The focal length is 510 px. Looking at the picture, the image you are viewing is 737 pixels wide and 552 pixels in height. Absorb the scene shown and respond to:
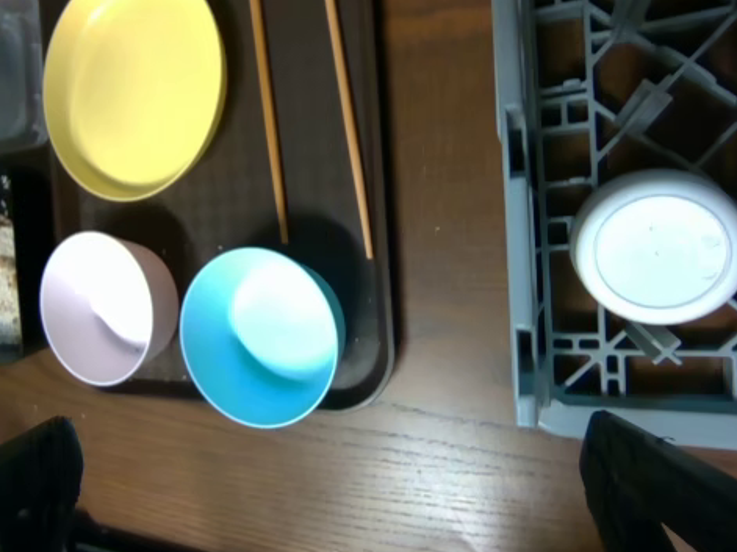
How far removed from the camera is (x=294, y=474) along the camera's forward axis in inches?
15.03

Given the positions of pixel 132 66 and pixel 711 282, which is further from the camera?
pixel 132 66

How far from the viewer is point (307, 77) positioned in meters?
0.350

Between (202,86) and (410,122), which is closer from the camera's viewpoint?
(410,122)

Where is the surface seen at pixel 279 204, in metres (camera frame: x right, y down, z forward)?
(-0.065, -0.052, 0.362)

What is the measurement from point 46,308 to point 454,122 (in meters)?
0.350

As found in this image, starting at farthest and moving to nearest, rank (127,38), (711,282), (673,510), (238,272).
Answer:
(127,38), (238,272), (711,282), (673,510)

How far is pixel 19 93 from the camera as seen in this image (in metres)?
0.431

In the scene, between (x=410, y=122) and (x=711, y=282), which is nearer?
(x=711, y=282)

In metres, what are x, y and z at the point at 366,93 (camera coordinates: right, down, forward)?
(-0.002, -0.121, 0.337)

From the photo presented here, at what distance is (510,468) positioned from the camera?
1.085ft

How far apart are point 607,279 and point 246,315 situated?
0.251m

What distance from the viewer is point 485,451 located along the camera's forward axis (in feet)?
1.099

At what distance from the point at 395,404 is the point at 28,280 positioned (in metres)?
0.335

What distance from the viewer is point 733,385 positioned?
0.279m

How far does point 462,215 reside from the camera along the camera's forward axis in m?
0.329

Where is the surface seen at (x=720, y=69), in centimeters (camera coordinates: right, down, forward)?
(18.0, -10.6, 27.7)

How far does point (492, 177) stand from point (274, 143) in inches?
6.00

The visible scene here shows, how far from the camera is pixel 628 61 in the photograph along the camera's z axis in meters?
0.287

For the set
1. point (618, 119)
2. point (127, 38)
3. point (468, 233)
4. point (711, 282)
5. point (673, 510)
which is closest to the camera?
point (673, 510)

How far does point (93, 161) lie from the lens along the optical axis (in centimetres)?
41.3

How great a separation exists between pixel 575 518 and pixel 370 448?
0.133 m
